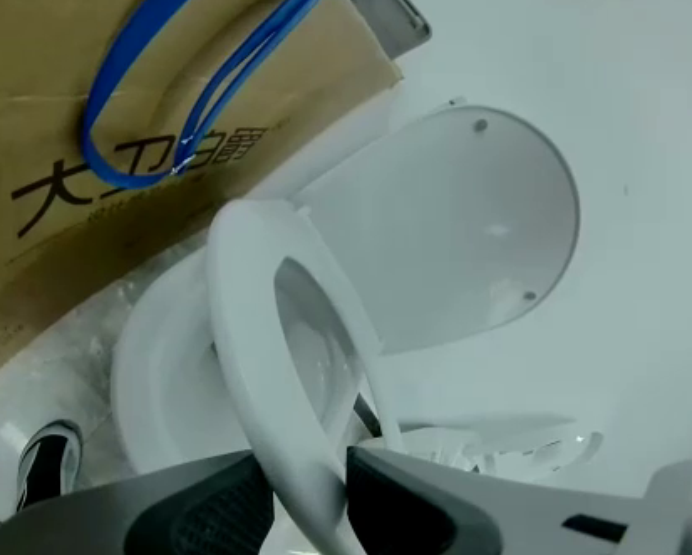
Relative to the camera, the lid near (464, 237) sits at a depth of 395 mm.
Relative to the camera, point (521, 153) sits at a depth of 328 mm.
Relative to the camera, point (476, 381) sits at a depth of 812 mm.
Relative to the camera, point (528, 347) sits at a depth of 695 mm.
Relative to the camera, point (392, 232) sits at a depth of 414 mm.
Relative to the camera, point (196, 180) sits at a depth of 358 mm.
